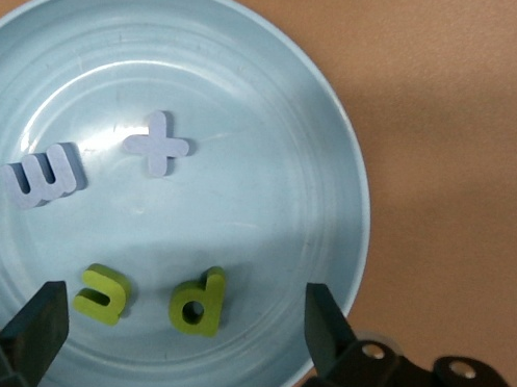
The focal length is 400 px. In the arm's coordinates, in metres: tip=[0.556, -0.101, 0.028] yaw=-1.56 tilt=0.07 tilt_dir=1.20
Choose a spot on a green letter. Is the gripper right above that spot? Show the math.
Green letter: at (195, 307)
Spot straight below the gripper: (192, 282)
Error right in the picture ≈ 0.000 m
Error up in the picture ≈ -0.014 m
Picture right, in the arm's axes = (cos(yaw), sin(yaw)) = (cos(-1.56), sin(-1.56)) = (0.011, -1.000)
Picture up, in the arm's axes = (-sin(yaw), cos(yaw)) = (1.000, 0.011)
Move = error right * picture right + error up * picture up = 0.000 * (0.011, -1.000) + (-0.014) * (1.000, 0.011) = (-0.014, 0.000) m
New position = tip + move = (0.556, -0.101) + (-0.014, 0.000) = (0.542, -0.101) m
Distance to move = sqrt((-0.014)^2 + 0.000^2) = 0.014 m
Lined up (within 0.02 m)? 0.014 < 0.02, so yes
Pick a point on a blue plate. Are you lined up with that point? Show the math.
Blue plate: at (264, 201)
Spot straight below the gripper: (192, 282)
Error right in the picture ≈ 0.034 m
Error up in the picture ≈ 0.038 m
Picture right, in the arm's axes = (cos(yaw), sin(yaw)) = (cos(-1.56), sin(-1.56)) = (0.011, -1.000)
Picture up, in the arm's axes = (-sin(yaw), cos(yaw)) = (1.000, 0.011)
Move = error right * picture right + error up * picture up = 0.034 * (0.011, -1.000) + 0.038 * (1.000, 0.011) = (0.038, -0.034) m
New position = tip + move = (0.556, -0.101) + (0.038, -0.034) = (0.594, -0.135) m
Distance to move = sqrt(0.038^2 + (-0.034)^2) = 0.051 m
Lined up (within 0.02 m)? 0.051 >= 0.02, so no
